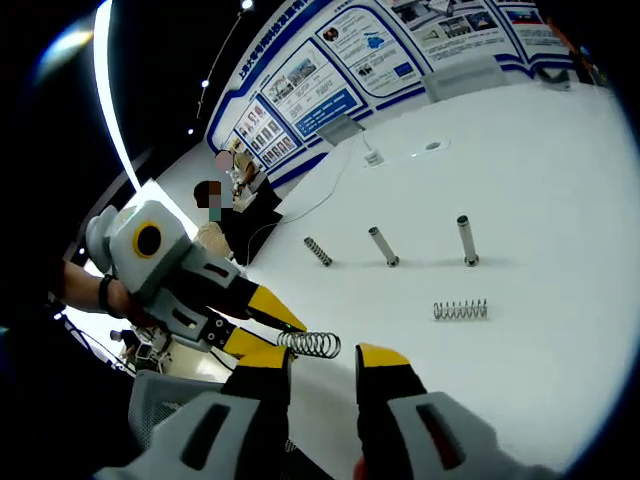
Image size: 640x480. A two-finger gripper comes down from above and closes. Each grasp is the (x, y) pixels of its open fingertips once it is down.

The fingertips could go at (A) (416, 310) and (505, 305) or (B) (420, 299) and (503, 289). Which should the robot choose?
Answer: A

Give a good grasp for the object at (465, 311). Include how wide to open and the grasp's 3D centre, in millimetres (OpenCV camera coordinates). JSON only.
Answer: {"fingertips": [[418, 312], [504, 307]], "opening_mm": 86, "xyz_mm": [122, 56, 154]}

